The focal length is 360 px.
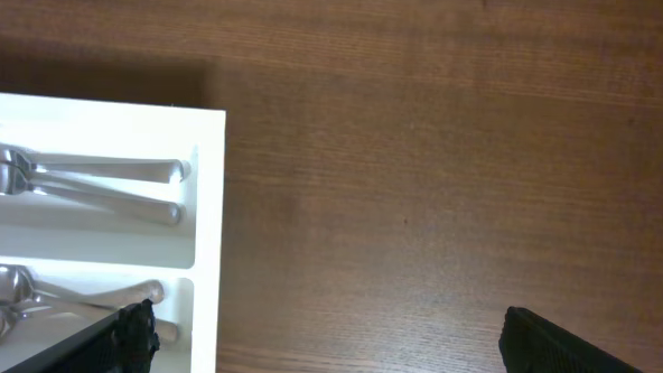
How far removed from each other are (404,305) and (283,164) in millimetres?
163

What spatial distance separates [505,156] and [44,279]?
415mm

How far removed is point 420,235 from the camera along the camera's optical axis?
31.6cm

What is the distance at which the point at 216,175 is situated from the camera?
10.25 inches

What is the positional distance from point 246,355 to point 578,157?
33.8 cm

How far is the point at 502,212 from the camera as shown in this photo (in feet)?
1.037

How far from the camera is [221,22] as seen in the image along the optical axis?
0.979ft

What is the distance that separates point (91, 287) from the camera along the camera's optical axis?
312 mm

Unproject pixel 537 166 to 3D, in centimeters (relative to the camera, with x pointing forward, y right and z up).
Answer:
(31.4, 17.7, 1.7)

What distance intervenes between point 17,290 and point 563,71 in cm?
50.1

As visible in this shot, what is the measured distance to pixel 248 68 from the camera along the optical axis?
0.990 feet

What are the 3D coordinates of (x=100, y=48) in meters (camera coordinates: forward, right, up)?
(0.298, -0.192, 0.115)

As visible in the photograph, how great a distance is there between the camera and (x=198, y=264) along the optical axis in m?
0.265

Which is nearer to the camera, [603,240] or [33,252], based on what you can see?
[33,252]

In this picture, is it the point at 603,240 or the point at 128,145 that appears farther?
the point at 603,240

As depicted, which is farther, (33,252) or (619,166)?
(619,166)

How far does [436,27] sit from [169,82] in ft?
0.744

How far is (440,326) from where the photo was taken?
1.058ft

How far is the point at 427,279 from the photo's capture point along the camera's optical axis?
1.046 ft

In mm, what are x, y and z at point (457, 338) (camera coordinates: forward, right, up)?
(324, 113, -136)

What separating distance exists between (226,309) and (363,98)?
8.59 inches
